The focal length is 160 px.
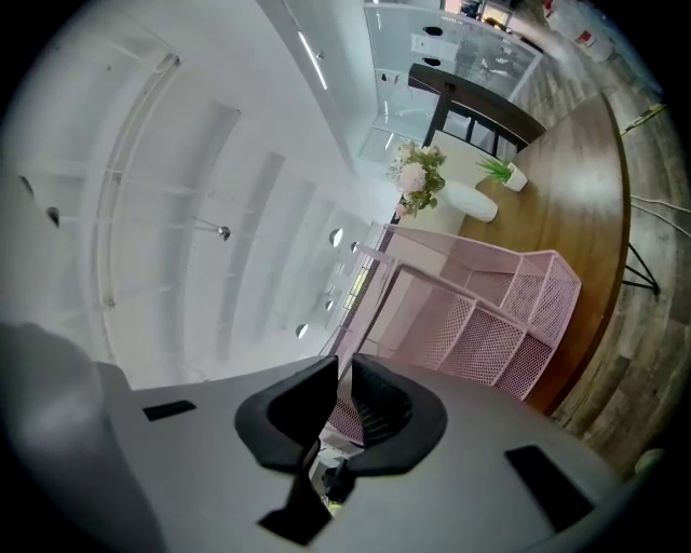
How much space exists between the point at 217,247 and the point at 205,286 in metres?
0.803

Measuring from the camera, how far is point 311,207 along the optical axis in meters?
4.638

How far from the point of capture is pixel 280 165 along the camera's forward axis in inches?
117.43

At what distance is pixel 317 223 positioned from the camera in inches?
203.60

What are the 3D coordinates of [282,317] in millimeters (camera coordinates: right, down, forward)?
(-2168, 1555, 5505)

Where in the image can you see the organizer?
[487,323]

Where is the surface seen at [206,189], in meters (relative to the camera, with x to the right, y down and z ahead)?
(-1.941, -1.195, 1.763)

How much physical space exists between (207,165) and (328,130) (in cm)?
173.0

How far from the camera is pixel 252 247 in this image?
339.7 cm

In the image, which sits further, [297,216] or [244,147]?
[297,216]

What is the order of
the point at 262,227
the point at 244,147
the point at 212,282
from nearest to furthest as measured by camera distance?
the point at 244,147, the point at 212,282, the point at 262,227

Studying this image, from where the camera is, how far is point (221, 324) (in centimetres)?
334.9

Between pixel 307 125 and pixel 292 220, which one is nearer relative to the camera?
pixel 307 125

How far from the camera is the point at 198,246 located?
215.4 cm

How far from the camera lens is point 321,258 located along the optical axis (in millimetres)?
6226

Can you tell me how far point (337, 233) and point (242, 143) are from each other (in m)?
2.812

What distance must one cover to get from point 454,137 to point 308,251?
5.189 m

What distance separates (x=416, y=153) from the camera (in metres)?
0.349
